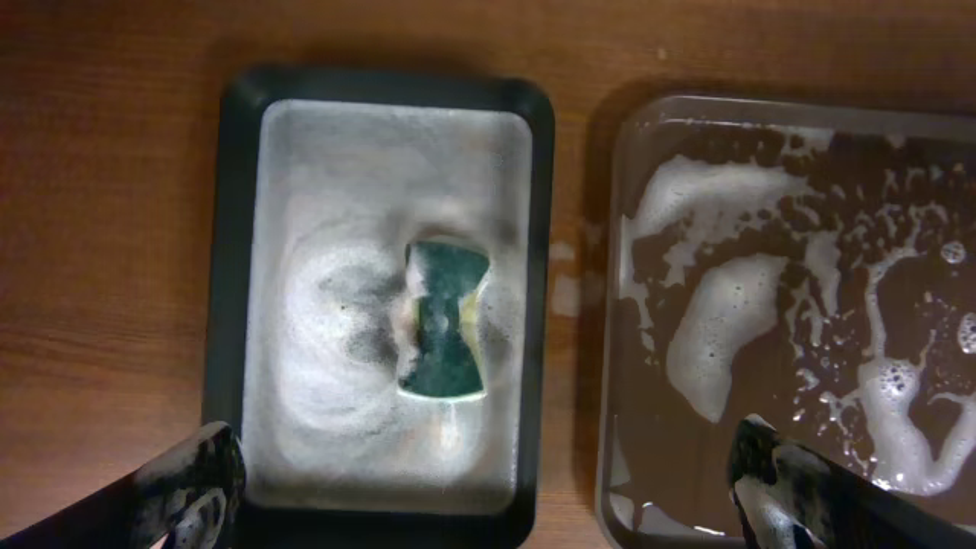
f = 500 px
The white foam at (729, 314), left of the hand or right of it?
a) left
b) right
b
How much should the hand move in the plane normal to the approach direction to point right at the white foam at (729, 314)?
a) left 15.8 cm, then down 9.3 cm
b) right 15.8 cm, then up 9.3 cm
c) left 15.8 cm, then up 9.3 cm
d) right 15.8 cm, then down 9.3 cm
d
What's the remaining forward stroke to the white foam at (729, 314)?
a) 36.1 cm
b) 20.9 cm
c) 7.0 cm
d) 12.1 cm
b
